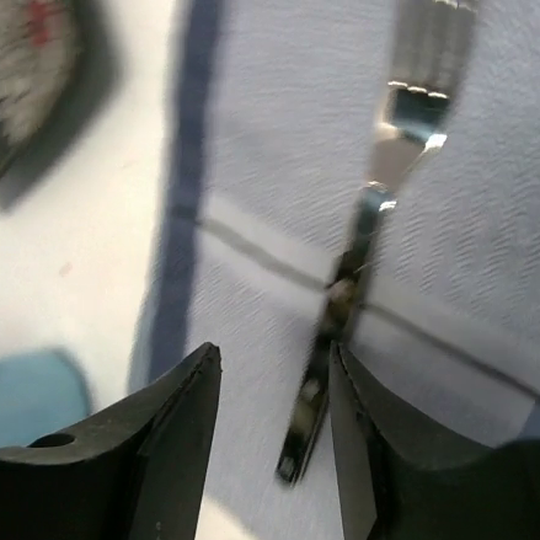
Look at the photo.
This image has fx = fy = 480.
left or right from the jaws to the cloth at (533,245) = right
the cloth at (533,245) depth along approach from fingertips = 1in
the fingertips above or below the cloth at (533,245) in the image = below
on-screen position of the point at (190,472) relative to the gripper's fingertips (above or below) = below
